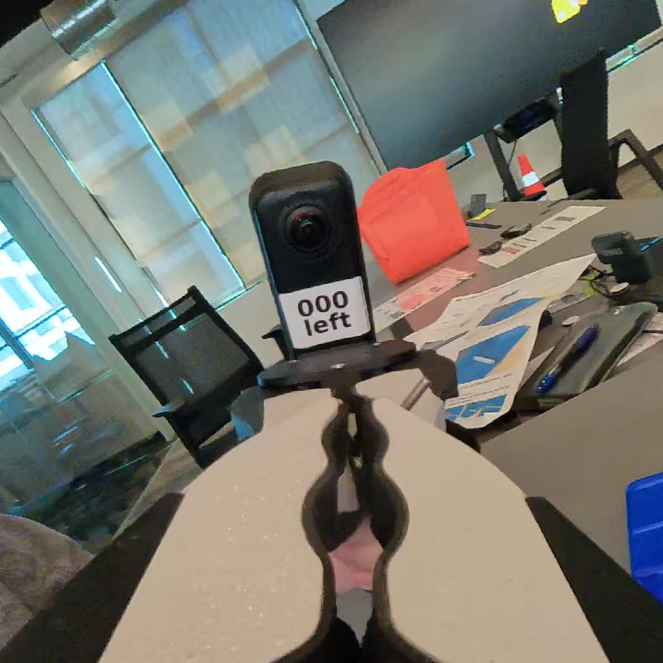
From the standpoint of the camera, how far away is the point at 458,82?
351.6cm

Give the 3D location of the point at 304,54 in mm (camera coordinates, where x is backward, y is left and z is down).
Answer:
(-4894, 189, -2048)

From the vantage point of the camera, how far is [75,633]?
6.7cm

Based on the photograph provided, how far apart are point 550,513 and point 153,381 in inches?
93.81

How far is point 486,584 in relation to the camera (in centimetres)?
7.3

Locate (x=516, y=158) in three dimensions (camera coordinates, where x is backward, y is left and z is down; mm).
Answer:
(-3778, -1171, -1023)

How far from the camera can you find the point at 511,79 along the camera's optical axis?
3.49m

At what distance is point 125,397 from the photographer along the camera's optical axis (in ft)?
16.05

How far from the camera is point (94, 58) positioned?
4835 millimetres

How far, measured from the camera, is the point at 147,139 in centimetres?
500.5

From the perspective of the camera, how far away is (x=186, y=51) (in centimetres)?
489.2

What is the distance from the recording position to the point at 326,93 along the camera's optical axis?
4949 mm

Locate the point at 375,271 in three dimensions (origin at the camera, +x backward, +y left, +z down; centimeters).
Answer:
(-246.8, -19.0, -21.8)
